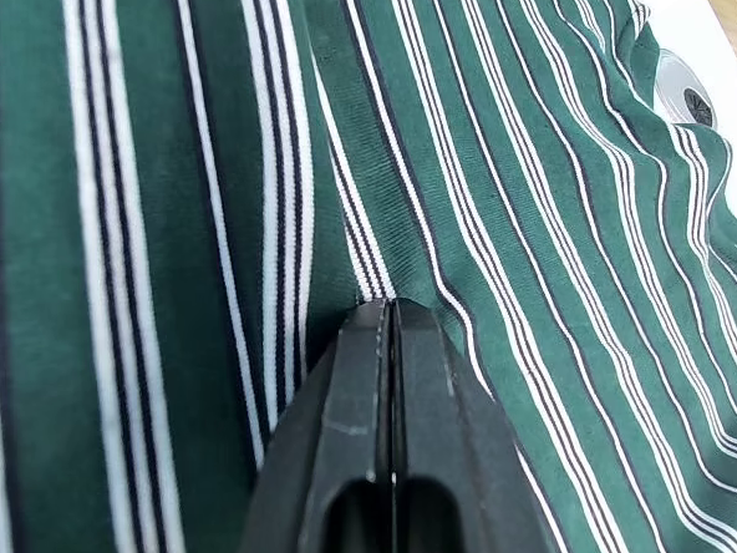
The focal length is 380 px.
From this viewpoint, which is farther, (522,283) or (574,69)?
(574,69)

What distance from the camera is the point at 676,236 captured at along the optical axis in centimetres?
17.0

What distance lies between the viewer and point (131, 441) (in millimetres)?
78

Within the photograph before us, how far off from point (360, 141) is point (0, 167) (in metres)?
0.082

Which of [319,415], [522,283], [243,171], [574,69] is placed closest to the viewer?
[319,415]

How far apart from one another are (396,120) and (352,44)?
25 mm

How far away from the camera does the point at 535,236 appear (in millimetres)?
134

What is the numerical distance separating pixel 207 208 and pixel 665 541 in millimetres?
174

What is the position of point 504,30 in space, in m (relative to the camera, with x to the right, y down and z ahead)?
(0.056, -0.101, 0.162)

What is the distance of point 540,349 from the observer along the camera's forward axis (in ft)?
0.392

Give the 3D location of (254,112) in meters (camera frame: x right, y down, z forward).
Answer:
(-0.026, -0.037, 0.089)

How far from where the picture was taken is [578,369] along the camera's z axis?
0.123 meters

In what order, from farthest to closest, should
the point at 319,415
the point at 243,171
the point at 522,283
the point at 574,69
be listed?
the point at 574,69
the point at 522,283
the point at 243,171
the point at 319,415

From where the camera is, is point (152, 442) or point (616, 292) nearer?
point (152, 442)

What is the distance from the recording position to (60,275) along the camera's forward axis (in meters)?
0.080

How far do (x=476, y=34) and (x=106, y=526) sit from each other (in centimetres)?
18.9

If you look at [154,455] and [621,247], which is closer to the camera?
[154,455]

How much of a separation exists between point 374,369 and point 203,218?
2.00 inches

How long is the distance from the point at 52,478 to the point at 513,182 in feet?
0.497

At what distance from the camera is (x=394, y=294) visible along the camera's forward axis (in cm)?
10.2

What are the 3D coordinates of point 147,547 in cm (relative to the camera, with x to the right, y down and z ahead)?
(-4.6, 5.6, 7.6)

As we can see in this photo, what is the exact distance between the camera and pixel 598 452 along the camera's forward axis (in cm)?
11.6

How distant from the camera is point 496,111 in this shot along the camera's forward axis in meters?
0.146
